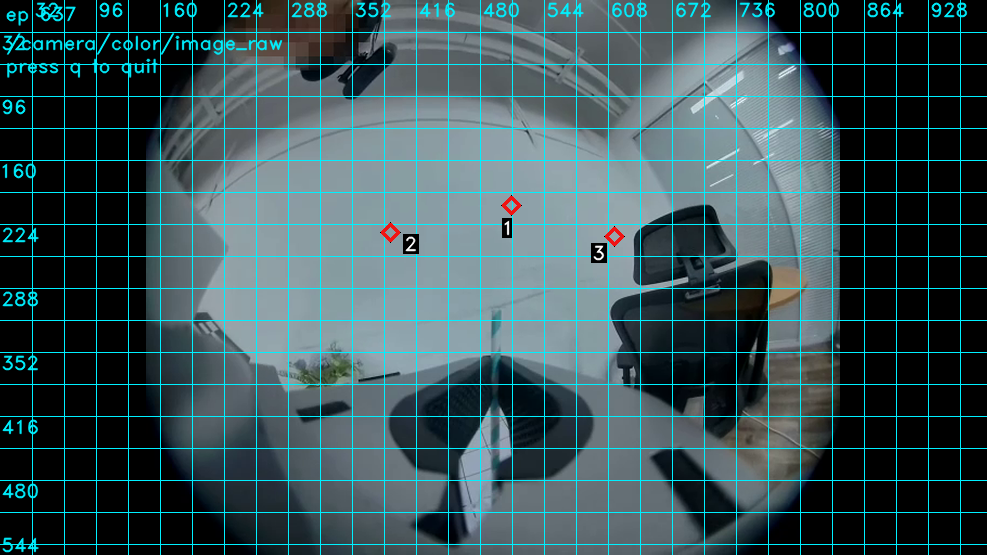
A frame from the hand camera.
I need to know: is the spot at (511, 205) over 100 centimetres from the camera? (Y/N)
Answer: N.
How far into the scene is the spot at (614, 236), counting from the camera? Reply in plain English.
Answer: 101.5 centimetres, roughly.
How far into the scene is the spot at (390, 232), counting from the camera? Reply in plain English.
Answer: About 56.1 centimetres.
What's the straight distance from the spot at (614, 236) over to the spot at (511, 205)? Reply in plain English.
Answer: It comes to 82.6 centimetres.
